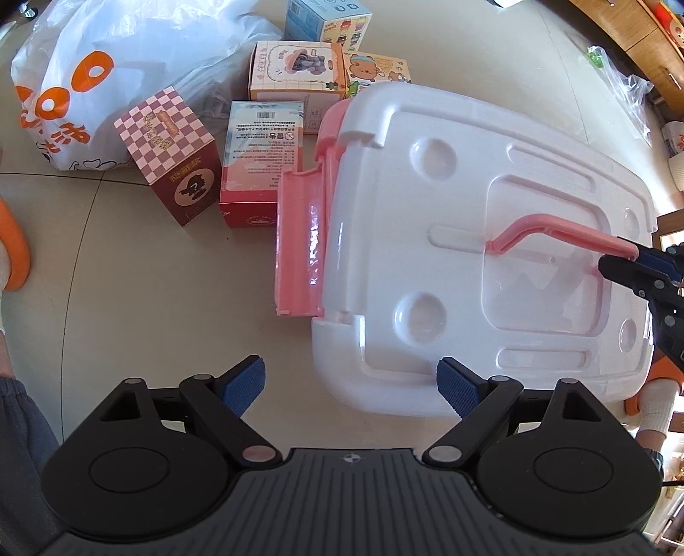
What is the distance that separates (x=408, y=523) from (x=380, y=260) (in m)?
0.13

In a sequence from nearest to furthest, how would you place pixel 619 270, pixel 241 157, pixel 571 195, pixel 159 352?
pixel 619 270 < pixel 571 195 < pixel 241 157 < pixel 159 352

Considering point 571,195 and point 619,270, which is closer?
point 619,270

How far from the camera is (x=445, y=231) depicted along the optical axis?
0.526 feet

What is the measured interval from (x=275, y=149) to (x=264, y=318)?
160mm

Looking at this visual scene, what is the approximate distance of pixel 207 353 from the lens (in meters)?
0.29

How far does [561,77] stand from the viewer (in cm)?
51.3

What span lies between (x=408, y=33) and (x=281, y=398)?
0.57 metres

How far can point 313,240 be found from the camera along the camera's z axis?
18.9 cm

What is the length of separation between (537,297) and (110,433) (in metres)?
0.20

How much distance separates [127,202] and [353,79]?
27.9 centimetres

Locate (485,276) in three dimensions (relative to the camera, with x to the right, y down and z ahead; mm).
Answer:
(75, -5, 164)

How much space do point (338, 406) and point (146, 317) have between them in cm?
21.9

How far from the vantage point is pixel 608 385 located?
157 millimetres

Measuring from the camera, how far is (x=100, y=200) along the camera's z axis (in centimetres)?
27.3

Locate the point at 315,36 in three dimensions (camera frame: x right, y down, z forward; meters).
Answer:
(-0.040, -0.296, 0.292)

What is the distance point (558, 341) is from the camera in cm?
15.7

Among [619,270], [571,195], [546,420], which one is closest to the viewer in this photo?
[546,420]

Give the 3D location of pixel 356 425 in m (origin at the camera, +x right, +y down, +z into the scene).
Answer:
(0.007, 0.148, 0.313)

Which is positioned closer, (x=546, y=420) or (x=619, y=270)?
(x=546, y=420)

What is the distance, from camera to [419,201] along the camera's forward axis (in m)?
0.16

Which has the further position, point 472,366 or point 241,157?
point 241,157

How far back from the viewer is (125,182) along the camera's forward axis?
28.3 cm
